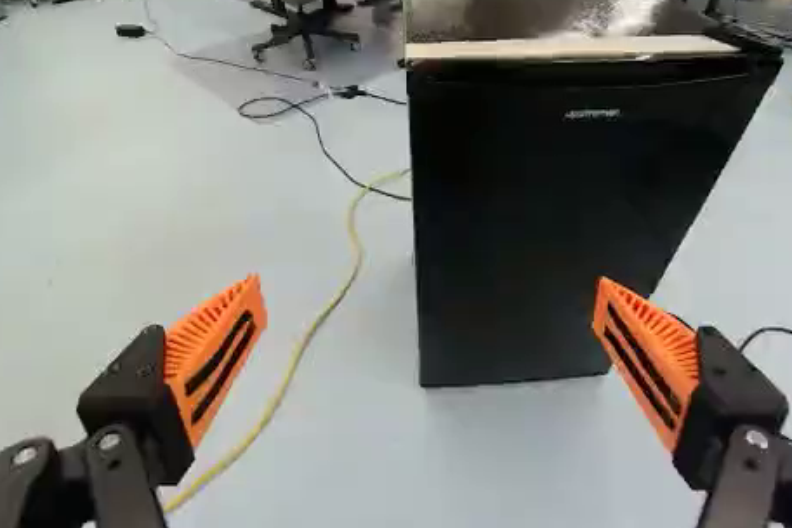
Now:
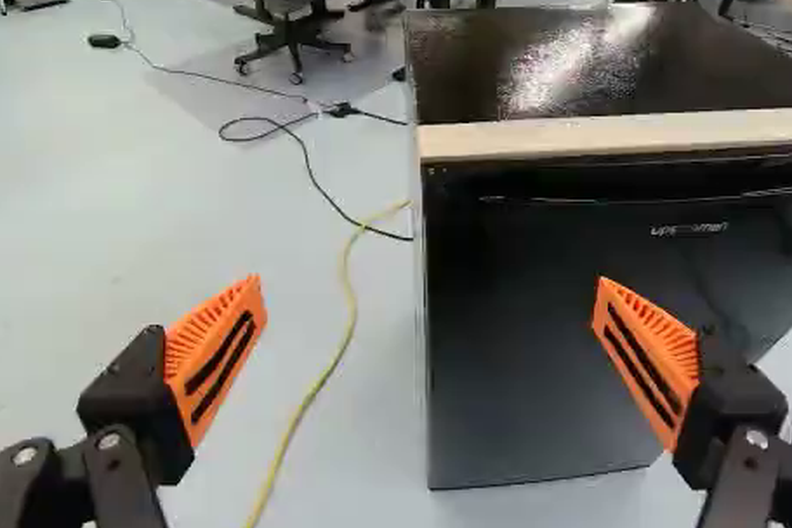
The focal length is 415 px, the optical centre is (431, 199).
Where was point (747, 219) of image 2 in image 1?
[636, 110]
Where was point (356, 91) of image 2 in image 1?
[364, 75]
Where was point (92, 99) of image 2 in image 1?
[122, 82]
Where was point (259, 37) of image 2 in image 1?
[274, 28]
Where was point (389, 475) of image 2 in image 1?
[387, 375]
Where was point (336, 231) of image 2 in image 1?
[343, 192]
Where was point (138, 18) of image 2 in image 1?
[161, 11]
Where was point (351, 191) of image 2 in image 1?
[358, 160]
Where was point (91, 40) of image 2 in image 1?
[118, 30]
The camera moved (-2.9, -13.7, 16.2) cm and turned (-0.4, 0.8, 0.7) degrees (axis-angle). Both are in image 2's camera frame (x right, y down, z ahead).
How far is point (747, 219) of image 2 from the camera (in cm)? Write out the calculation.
Match in image 1: (636, 110)
Lens distortion: small
With the camera's turn undone = (636, 110) rotated by (0.4, -0.8, -0.7) degrees = (628, 105)
Disparity in x = 628 - 747 = -119 px
Pixels from centre = 628 - 431 = 197 px
Depth = (focal length × move right - pixels from centre × move ahead) / disparity = (415 × (-2.9) - 197 × 16.2) / (-119) = (-1203.5 - 3191.4) / (-119) = -4394.9 / (-119) = 36.9 cm
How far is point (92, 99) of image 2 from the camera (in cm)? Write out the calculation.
Match in image 1: (122, 82)
Lens distortion: small
With the camera's turn undone = (122, 82) rotated by (0.4, -0.8, -0.7) degrees = (111, 81)
Disparity in x = 111 - 92 = 19 px
Pixels from centre = 111 - 431 = -320 px
Depth = (focal length × move right - pixels from centre × move ahead) / disparity = (415 × (-2.9) - (-320) × 16.2) / 19 = (-1203.5 - (-5184)) / 19 = 3980.5 / 19 = 209.5 cm
